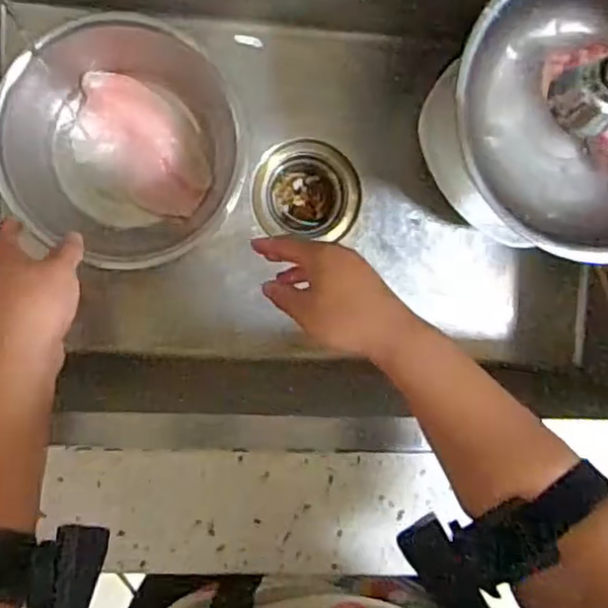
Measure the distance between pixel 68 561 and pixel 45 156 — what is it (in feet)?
1.237

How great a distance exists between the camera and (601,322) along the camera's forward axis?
2.318 ft

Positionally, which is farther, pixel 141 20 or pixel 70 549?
pixel 141 20

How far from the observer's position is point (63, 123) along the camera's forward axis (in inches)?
24.37

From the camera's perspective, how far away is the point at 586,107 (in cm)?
37.3

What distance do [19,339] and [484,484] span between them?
0.922 feet

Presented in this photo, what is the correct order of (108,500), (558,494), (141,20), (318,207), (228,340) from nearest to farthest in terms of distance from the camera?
(558,494) → (108,500) → (141,20) → (228,340) → (318,207)

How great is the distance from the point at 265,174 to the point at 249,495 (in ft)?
1.038

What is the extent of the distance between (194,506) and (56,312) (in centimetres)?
17.8

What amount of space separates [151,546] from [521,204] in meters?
0.392

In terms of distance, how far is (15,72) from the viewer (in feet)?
1.758

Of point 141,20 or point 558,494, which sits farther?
point 141,20

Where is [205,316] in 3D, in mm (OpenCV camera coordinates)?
(-98, 11, 674)

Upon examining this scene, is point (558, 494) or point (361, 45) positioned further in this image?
point (361, 45)

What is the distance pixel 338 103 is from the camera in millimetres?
702

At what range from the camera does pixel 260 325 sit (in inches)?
26.00

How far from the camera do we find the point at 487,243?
726mm

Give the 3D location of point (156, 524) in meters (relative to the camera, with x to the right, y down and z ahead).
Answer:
(-0.106, 0.157, 0.496)

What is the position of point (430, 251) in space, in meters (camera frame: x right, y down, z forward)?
(0.131, -0.056, 0.717)

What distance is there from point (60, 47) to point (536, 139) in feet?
1.415

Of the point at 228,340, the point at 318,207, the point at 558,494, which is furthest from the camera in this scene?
the point at 318,207

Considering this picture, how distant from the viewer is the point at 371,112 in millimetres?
702

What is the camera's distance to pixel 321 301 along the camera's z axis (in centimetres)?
45.0
